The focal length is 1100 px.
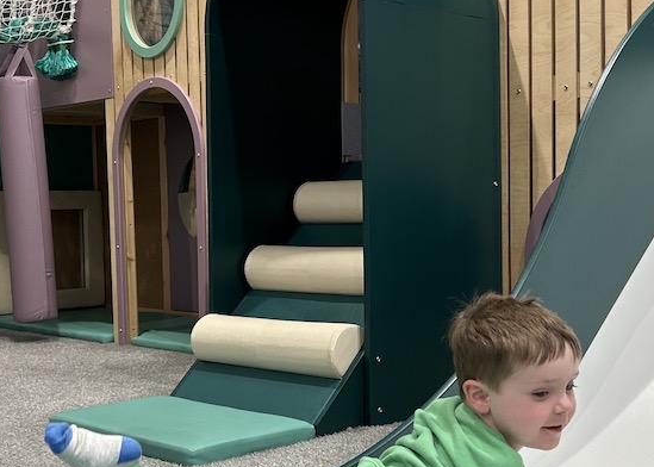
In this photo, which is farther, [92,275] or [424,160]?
[92,275]

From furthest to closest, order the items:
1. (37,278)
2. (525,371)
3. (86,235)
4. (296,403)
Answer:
(86,235) > (37,278) > (296,403) > (525,371)

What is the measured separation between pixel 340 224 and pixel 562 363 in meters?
2.37

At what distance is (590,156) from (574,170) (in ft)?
0.22

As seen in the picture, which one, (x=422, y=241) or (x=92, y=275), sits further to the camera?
(x=92, y=275)

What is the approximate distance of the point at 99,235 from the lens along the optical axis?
7.73 m

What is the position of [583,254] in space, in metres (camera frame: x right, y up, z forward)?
(0.58, -0.05, 2.46)

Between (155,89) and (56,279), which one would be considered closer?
(155,89)

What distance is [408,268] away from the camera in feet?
11.3

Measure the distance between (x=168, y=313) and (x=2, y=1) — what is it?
226cm

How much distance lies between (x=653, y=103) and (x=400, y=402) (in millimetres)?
1295

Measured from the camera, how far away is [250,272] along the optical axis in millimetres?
3921

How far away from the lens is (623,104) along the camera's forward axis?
2625 mm

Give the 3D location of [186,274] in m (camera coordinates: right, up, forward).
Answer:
(-0.90, -0.27, 7.13)

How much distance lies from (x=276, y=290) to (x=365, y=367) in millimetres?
599

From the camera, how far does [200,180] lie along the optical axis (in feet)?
17.2

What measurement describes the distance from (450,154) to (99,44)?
2909 millimetres

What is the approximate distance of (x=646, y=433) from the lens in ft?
7.03

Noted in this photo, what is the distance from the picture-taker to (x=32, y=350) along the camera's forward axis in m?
5.53

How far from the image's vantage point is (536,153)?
389 cm

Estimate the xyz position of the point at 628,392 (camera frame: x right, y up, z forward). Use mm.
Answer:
(631, -333, 2279)

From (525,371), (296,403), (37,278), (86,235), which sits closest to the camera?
(525,371)

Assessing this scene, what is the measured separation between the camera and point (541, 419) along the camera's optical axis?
1548 millimetres
